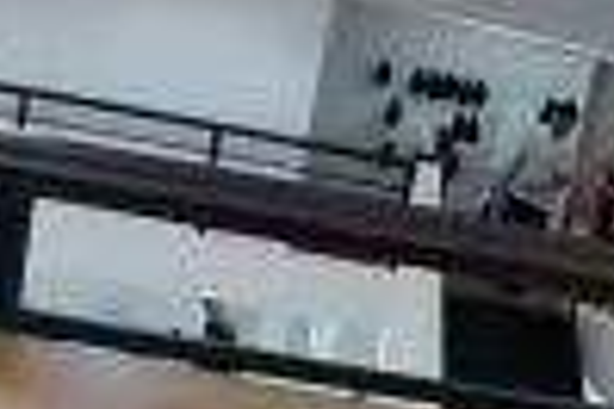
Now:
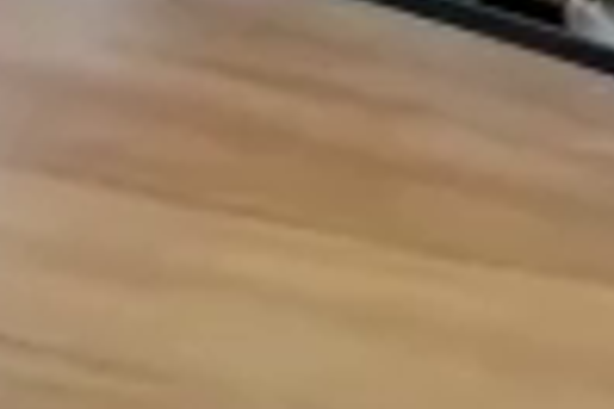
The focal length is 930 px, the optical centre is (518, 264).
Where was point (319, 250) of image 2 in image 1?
out of view
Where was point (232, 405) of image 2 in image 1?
out of view
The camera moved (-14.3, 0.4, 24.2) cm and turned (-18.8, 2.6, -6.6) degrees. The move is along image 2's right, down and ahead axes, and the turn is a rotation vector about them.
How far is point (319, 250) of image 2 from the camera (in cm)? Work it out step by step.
Match in image 1: out of view, so can't triangulate
Depth ≈ 37.4 cm
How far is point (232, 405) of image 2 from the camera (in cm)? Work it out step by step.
Match in image 1: out of view, so can't triangulate
Depth ≈ 27.0 cm
